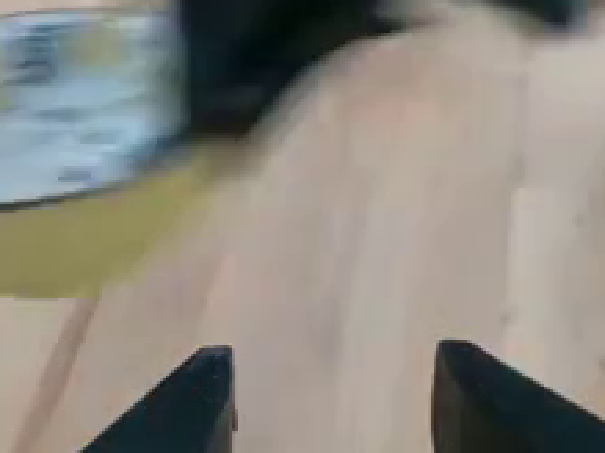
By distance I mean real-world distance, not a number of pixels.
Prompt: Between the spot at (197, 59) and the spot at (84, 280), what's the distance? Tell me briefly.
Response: Around 0.063 metres.

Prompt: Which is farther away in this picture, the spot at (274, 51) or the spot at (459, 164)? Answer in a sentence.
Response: My answer is the spot at (459, 164).

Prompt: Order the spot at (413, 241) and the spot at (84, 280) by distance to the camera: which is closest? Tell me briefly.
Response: The spot at (84, 280), it seems.

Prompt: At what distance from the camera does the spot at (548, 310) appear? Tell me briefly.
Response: Looks like 0.446 metres.

